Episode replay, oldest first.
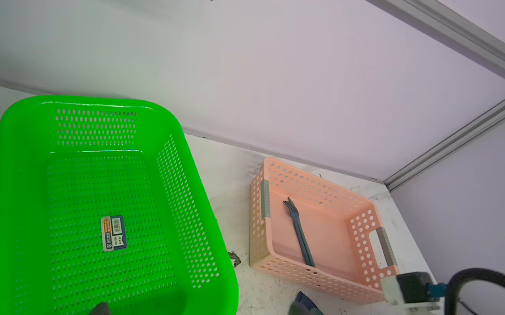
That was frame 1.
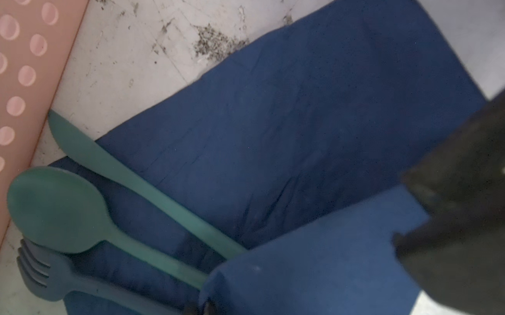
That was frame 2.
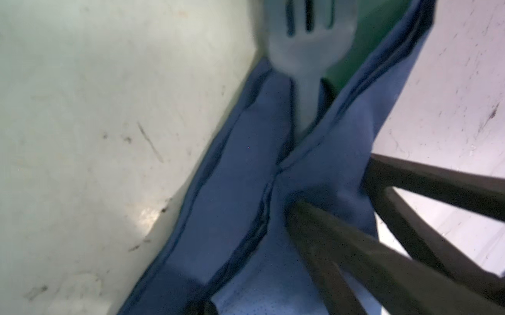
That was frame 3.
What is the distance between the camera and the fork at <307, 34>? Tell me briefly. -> 80 mm from the camera.
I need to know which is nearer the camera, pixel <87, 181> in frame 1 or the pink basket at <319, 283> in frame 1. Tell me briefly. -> That would be pixel <87, 181> in frame 1.
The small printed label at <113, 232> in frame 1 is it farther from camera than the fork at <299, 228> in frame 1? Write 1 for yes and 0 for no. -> 0
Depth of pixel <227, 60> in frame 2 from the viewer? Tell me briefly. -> Close to 126 mm.
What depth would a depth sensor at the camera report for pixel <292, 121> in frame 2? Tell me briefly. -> The depth is 121 mm.
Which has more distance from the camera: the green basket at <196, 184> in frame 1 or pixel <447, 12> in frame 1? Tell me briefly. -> Pixel <447, 12> in frame 1 is further away.
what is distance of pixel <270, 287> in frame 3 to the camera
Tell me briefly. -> It's roughly 108 mm from the lens.
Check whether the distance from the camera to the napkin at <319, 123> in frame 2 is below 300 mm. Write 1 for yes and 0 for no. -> 1
